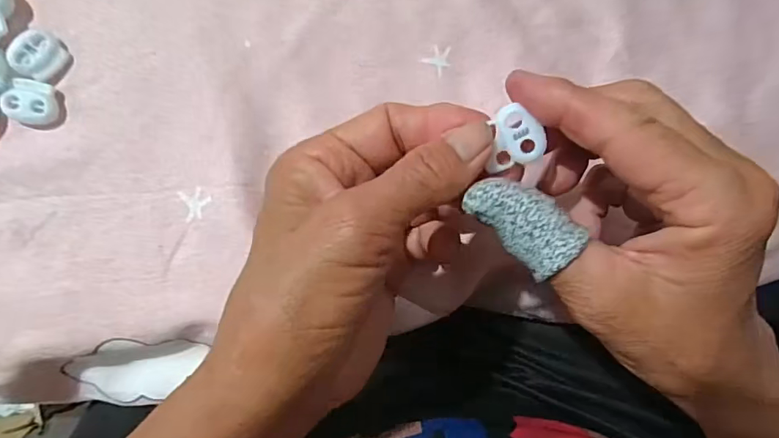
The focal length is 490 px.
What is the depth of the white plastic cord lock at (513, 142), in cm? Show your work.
Edges: (510, 102), (510, 169)
Actual span ≈ 2.4 cm
Span in the image = 169 - 102 = 67 px
Distance from the camera = focal length × actual span / span in the image = 490 × 2.4 / 67 = 17.6 cm
